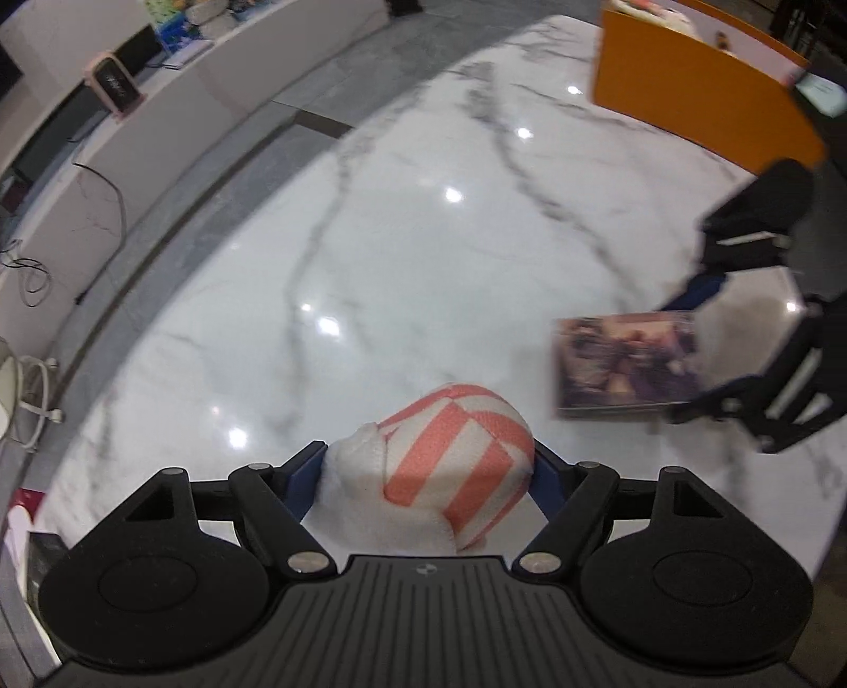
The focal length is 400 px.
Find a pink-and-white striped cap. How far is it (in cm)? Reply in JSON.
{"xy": [460, 452], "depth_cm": 11.3}
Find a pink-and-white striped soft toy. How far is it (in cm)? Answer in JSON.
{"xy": [424, 481], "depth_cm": 11.2}
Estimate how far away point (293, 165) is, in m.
0.925
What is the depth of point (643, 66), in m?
0.253
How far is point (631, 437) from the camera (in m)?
0.222
